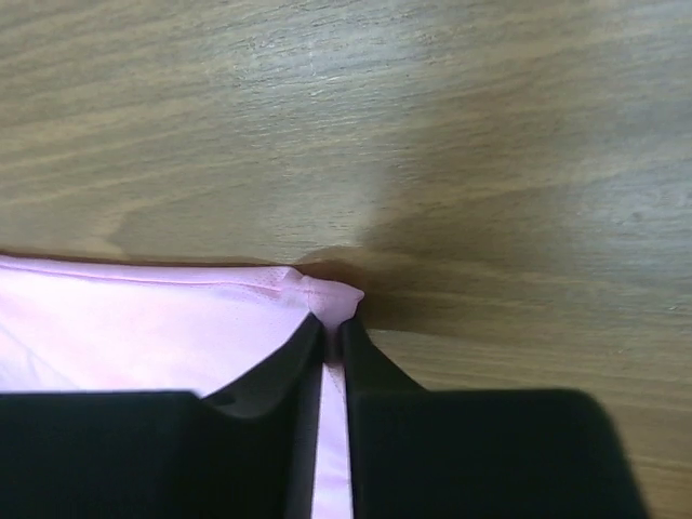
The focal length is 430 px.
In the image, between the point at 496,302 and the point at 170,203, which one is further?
the point at 170,203

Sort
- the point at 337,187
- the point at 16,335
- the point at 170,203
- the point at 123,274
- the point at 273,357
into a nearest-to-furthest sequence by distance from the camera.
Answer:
the point at 273,357 → the point at 337,187 → the point at 170,203 → the point at 123,274 → the point at 16,335

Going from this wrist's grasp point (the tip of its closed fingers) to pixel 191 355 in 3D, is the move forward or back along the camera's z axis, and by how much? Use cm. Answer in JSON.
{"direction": "forward", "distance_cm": 4.5}

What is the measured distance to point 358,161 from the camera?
0.120 meters

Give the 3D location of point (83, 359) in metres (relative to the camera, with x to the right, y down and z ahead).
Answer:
(-0.144, 0.053, 0.227)

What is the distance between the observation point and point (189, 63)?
0.121 metres

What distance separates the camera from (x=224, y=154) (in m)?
0.133

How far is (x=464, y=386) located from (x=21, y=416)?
13.9cm

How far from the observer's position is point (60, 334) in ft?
0.727

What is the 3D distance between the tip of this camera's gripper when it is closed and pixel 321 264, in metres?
0.020

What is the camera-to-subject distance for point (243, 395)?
7.6cm

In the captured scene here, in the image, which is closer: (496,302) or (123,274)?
(496,302)

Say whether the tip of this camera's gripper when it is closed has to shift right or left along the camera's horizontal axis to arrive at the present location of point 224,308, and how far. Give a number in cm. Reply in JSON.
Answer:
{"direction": "left", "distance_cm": 4.3}

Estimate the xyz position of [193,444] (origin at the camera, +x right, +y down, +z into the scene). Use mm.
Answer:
(-13, 16, 36)

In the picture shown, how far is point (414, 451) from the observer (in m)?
0.031

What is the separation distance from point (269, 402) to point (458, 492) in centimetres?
4.7

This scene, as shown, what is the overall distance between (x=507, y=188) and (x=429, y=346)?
6.2cm

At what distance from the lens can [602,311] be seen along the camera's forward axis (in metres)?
0.119

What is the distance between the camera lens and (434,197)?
11.8 centimetres

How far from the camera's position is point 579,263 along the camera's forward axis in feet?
0.375

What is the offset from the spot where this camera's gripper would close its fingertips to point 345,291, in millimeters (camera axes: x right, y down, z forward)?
(5, -10, -5)

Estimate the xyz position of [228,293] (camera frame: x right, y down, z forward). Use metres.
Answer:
(-0.046, 0.012, 0.163)

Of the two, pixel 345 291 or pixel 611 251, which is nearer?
pixel 611 251

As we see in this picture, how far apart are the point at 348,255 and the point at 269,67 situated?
0.060 m

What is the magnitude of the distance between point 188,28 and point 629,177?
121 mm

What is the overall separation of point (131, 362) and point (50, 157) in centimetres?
10.6

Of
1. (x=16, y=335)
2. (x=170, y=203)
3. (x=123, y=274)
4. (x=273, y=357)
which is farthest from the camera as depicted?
(x=16, y=335)
